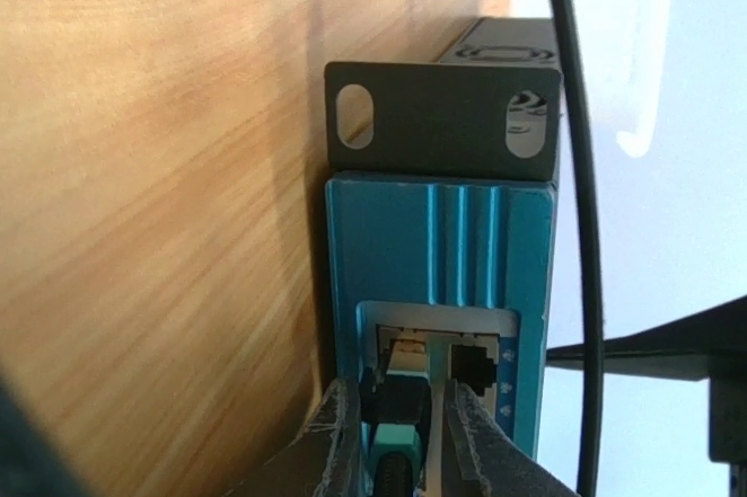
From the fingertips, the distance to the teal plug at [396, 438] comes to 2 cm.
